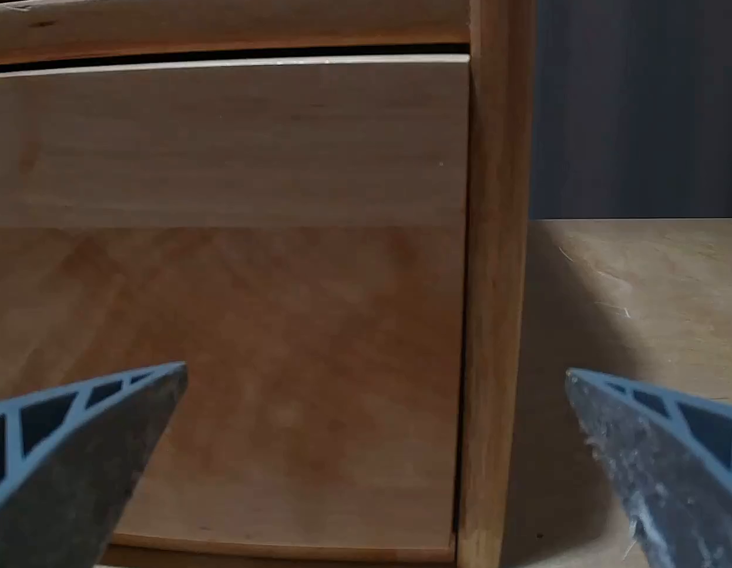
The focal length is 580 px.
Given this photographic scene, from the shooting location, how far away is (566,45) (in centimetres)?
85.0

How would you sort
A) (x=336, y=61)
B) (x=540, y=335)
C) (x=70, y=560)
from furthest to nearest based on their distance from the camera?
1. (x=540, y=335)
2. (x=336, y=61)
3. (x=70, y=560)

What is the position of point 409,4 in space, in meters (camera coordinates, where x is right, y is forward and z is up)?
(0.009, 0.113, 0.058)

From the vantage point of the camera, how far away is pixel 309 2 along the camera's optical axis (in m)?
0.113

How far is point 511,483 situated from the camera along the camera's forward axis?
211mm

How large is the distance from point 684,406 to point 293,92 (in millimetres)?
93

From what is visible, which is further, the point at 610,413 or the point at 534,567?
the point at 534,567

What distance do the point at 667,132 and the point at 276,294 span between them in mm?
951

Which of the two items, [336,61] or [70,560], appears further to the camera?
[336,61]

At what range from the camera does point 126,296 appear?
140 millimetres

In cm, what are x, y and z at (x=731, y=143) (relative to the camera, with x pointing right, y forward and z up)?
(62.0, 89.3, 22.7)

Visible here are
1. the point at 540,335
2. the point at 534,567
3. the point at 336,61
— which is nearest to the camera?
the point at 336,61

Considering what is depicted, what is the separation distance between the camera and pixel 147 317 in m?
0.142

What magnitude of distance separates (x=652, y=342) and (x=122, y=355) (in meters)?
0.260

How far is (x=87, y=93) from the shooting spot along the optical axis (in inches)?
4.70

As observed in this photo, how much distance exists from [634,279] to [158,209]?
1.069ft

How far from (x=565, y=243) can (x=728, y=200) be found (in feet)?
2.309

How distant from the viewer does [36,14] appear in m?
0.117

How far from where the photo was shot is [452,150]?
0.120 m

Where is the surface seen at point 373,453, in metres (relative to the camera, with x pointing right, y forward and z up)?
(0.002, 0.156, -0.046)

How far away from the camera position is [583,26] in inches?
32.96

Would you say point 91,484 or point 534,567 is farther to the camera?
point 534,567

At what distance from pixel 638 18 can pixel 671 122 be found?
0.180m
